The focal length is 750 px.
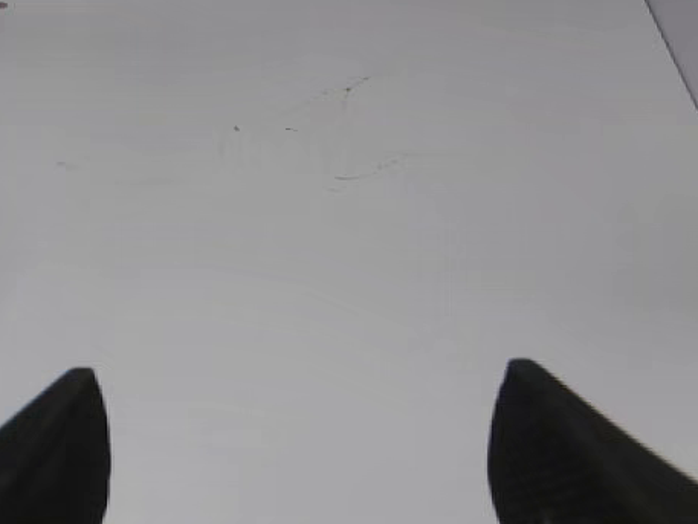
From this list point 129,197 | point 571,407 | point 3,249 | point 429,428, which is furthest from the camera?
point 129,197

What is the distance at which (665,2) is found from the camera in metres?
0.578

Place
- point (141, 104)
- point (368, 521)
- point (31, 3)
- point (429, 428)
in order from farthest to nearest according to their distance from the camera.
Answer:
point (31, 3), point (141, 104), point (429, 428), point (368, 521)

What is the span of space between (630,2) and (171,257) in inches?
16.69

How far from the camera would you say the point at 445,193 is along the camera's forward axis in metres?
0.451

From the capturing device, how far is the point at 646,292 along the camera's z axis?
41.7cm

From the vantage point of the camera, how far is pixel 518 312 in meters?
0.400

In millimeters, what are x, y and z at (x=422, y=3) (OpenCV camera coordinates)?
(56, -197, 578)

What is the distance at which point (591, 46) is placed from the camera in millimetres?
560

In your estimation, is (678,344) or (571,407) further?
(678,344)

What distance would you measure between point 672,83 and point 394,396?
1.084 ft

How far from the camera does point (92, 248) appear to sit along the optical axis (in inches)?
15.74

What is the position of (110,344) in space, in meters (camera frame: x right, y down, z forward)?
(-0.117, 0.041, 0.363)

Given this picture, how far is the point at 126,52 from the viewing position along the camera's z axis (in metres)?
0.509

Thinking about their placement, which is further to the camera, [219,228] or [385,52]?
[385,52]

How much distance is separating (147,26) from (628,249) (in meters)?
0.354

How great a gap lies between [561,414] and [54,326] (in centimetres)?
31.8

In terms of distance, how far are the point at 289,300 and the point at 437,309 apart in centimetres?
7.8

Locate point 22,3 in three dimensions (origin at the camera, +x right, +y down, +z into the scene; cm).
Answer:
(-23.5, -18.5, 53.3)

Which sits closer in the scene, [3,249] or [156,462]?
[156,462]

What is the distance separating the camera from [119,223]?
1.353 ft

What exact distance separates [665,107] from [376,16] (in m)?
0.212

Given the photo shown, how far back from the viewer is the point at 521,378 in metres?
0.113
